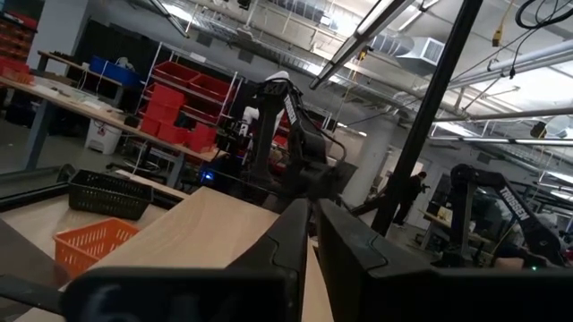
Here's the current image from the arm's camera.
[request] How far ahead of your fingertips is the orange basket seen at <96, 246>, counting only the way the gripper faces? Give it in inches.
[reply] 10.3 inches
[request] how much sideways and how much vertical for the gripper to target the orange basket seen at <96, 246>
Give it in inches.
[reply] 11.7 inches to the left, 8.1 inches down
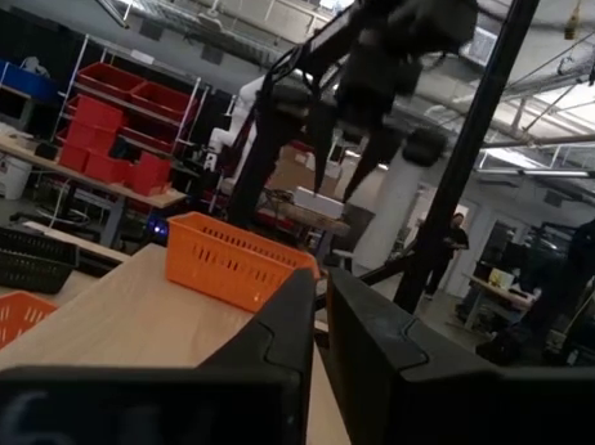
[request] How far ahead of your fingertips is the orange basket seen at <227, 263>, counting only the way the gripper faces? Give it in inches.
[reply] 10.4 inches
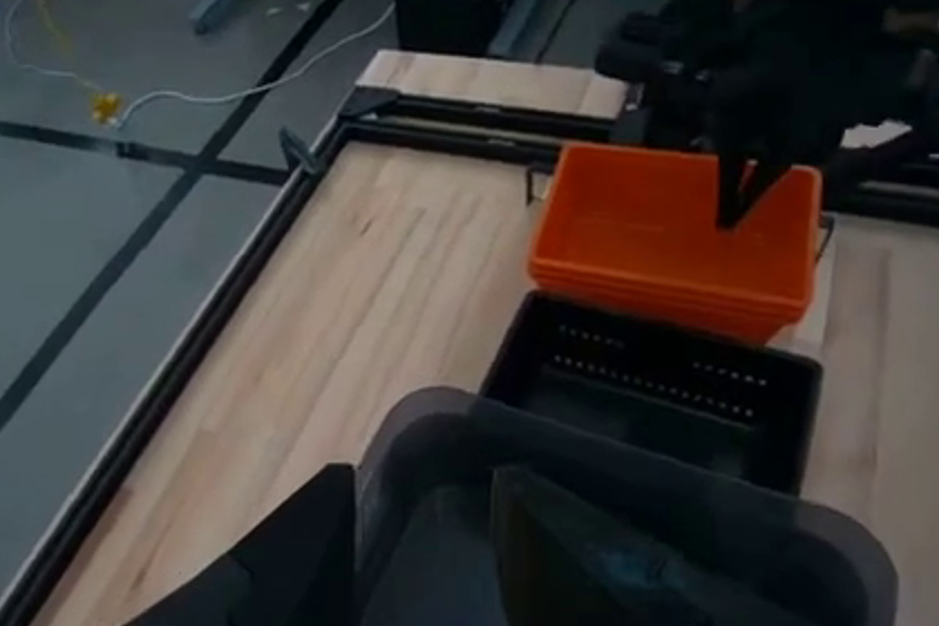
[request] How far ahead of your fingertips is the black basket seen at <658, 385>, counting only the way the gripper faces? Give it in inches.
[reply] 11.8 inches
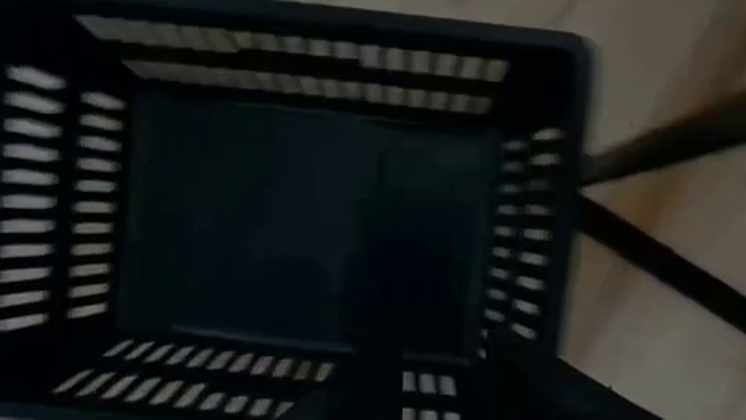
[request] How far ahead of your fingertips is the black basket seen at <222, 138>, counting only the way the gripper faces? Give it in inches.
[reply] 3.3 inches
